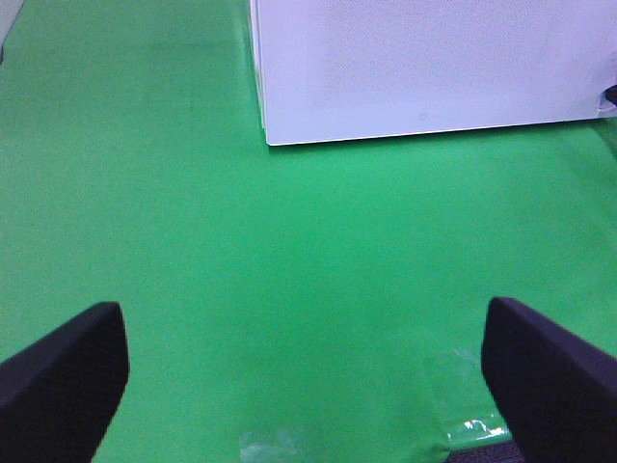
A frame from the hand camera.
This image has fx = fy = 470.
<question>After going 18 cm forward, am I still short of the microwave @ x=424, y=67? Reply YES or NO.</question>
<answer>YES</answer>
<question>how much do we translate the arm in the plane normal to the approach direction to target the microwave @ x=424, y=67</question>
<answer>12.8 cm right and 3.6 cm up</answer>
